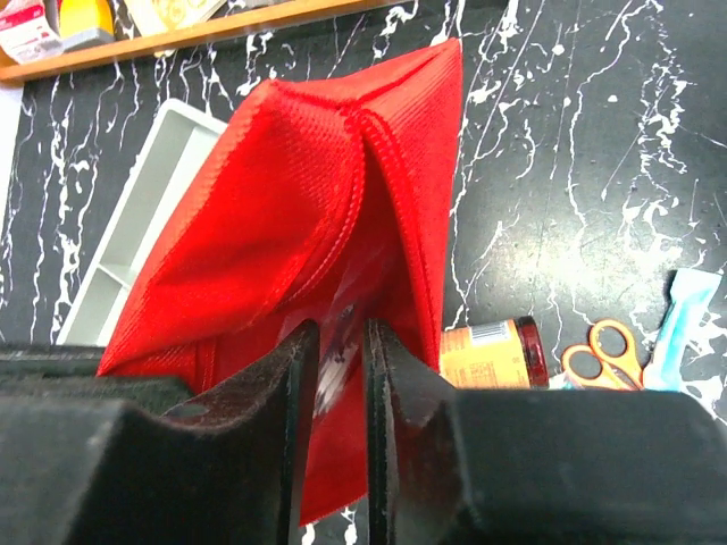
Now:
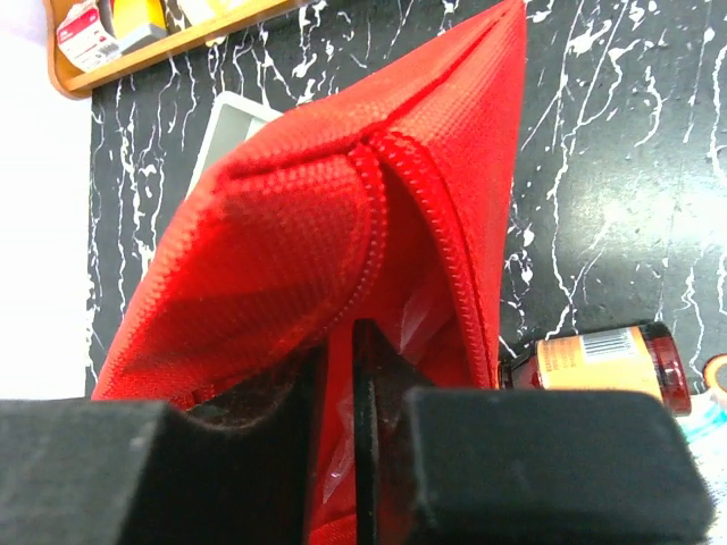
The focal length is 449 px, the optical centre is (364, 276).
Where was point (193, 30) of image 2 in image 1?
[143, 40]
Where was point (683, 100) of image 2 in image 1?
[549, 147]
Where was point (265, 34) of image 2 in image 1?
[213, 54]
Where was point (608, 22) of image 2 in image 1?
[498, 82]
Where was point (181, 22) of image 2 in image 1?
[130, 31]
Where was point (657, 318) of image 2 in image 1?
[528, 315]
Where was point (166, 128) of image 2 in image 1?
[104, 128]
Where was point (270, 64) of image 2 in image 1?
[216, 80]
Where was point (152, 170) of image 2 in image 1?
[85, 167]
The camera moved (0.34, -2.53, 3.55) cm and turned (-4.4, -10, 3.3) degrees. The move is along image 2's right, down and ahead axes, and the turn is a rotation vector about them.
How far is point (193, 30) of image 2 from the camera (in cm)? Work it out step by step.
In image 1: (143, 40)
Lens distortion: small
With the camera's turn undone = (143, 40) rotated by (4.4, 10, -3.3) degrees = (213, 24)
Shift in x = 213 - 193 = 20 px
Pixels from centre = 213 - 364 = -151 px
Depth = (focal length * move right - pixels from centre * move ahead) / shift = (449 * 0.34 - (-151) * 3.55) / 20 = (152.66 - (-536.05)) / 20 = 688.71 / 20 = 34.4 cm
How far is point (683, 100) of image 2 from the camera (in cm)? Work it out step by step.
In image 1: (549, 147)
Lens distortion: small
With the camera's turn undone = (549, 147) rotated by (4.4, 10, -3.3) degrees = (646, 80)
Shift in x = 646 - 683 = -37 px
Pixels from centre = 646 - 364 = 282 px
Depth = (focal length * move right - pixels from centre * move ahead) / shift = (449 * 0.34 - 282 * 3.55) / (-37) = (152.66 - 1001.1) / (-37) = -848.44 / (-37) = 22.9 cm
